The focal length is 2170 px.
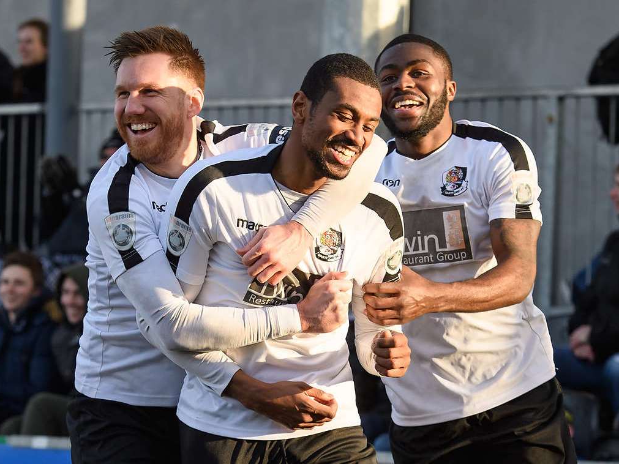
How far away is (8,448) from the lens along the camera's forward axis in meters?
11.8

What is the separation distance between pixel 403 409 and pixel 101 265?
185 centimetres

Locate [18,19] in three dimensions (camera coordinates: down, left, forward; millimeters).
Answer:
(-2390, 3284, 24437)

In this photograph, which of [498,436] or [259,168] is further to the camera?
[498,436]

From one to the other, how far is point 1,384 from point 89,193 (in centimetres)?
811

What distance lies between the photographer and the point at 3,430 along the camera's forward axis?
15.0 meters

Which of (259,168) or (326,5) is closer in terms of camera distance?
(259,168)

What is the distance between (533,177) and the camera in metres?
8.87

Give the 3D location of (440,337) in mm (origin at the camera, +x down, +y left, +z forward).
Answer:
(436, -540, 8945)

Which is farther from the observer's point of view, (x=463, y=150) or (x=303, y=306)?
(x=463, y=150)

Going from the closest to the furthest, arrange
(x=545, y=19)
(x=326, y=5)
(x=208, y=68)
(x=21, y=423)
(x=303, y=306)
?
(x=303, y=306), (x=326, y=5), (x=21, y=423), (x=545, y=19), (x=208, y=68)

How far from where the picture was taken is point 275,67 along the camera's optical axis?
71.8ft

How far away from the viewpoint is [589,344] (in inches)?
544

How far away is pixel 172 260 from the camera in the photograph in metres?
7.01

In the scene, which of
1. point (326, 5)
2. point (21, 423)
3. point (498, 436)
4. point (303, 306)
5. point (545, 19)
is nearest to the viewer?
point (303, 306)

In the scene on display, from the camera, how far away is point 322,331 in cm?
694

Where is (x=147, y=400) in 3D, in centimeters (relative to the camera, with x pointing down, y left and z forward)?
(61, 58, 780)

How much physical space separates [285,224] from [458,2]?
12900 mm

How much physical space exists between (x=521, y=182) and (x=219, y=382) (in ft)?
7.51

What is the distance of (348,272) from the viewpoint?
7.17 metres

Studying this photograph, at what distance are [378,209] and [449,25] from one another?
41.0ft

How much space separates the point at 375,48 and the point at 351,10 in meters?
0.26

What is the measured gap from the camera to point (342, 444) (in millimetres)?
7102
